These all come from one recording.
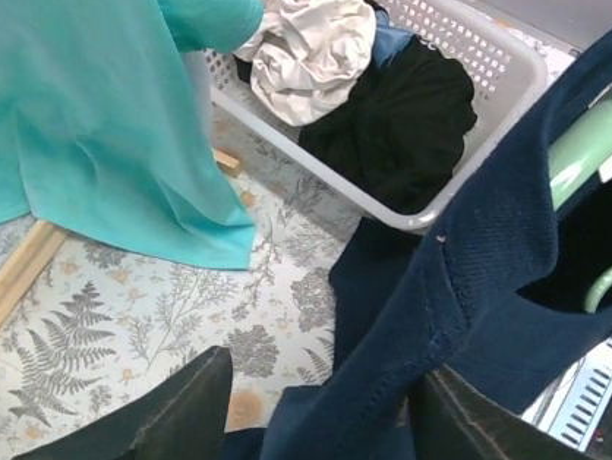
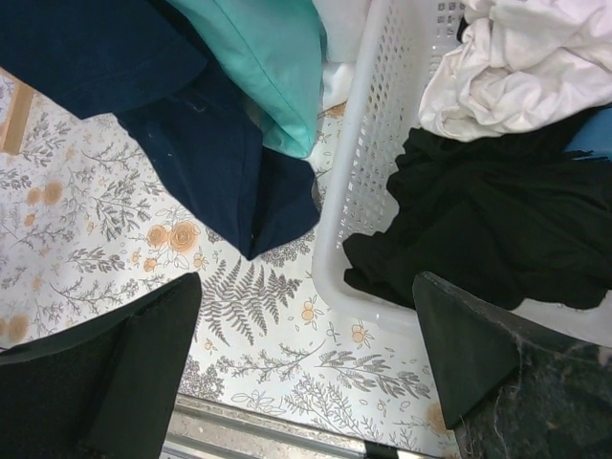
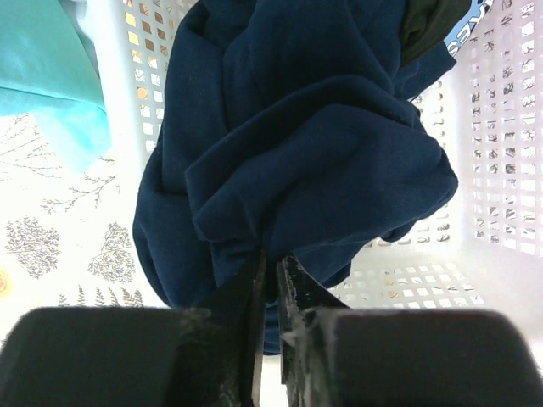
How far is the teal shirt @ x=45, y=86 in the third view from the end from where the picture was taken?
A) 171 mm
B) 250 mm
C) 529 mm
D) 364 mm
C
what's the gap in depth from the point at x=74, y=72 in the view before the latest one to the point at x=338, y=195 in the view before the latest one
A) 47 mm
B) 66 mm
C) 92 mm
B
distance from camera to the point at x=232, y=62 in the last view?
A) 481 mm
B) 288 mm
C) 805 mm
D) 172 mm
D
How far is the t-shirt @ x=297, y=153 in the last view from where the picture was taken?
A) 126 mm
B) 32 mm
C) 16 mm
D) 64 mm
A
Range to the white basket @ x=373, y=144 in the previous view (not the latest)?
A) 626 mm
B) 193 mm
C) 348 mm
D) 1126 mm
C
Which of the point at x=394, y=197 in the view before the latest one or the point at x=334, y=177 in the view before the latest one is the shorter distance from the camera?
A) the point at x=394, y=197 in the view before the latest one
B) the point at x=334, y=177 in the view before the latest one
B
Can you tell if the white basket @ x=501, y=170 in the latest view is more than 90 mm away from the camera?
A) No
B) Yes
B
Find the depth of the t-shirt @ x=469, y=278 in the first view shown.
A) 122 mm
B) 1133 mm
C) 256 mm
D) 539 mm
A
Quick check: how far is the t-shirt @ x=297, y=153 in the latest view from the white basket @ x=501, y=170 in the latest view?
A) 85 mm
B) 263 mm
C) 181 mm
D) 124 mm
C
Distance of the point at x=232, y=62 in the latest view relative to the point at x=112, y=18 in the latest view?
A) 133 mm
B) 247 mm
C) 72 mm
C
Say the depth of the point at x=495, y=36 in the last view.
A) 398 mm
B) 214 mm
B
